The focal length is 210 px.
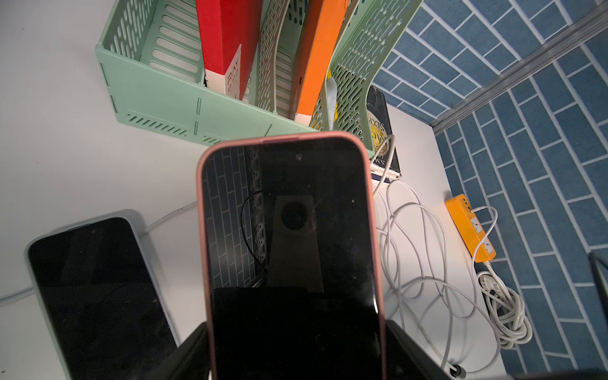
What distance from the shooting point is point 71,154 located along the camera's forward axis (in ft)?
0.701

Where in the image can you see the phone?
(289,247)

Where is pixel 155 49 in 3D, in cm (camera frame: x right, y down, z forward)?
(-19.6, -19.7, 29.4)

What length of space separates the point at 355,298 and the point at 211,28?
0.219 m

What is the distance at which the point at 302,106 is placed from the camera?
0.244m

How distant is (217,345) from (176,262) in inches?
6.83

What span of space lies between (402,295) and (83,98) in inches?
20.00

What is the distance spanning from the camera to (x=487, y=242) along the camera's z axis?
51.3cm

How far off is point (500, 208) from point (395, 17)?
1.651 feet

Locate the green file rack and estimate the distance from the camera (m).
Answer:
(158, 95), 0.213 m

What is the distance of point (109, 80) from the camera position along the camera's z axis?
198 millimetres

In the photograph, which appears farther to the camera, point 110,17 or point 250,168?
point 110,17

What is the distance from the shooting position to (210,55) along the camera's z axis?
19.9 centimetres

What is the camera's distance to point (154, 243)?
224 millimetres

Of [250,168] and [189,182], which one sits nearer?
[250,168]

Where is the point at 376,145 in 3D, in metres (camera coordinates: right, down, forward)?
(0.157, -0.105, 0.424)

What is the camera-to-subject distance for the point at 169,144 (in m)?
0.263

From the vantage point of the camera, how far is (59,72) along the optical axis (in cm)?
23.2

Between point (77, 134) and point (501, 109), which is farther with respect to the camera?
point (501, 109)
